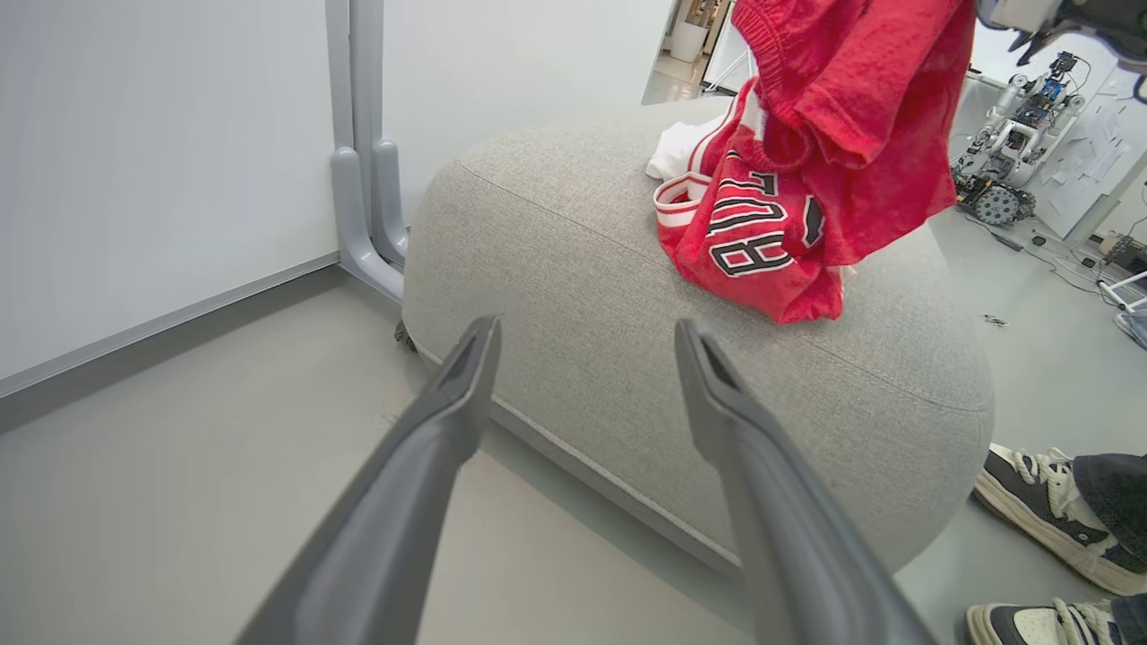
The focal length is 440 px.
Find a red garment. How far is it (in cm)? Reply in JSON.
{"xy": [830, 135], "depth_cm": 25.6}
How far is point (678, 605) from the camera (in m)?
0.458
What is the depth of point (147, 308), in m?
0.466
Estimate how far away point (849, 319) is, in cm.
32.5
